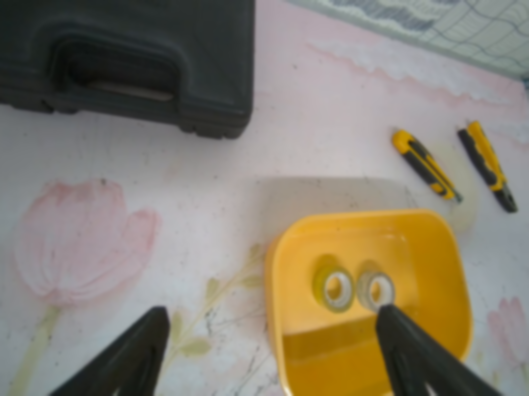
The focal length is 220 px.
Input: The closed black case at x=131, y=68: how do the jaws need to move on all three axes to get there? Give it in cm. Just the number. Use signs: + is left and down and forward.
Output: +13.3, -9.2, +17.3
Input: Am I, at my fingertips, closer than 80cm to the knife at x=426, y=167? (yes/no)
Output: Yes
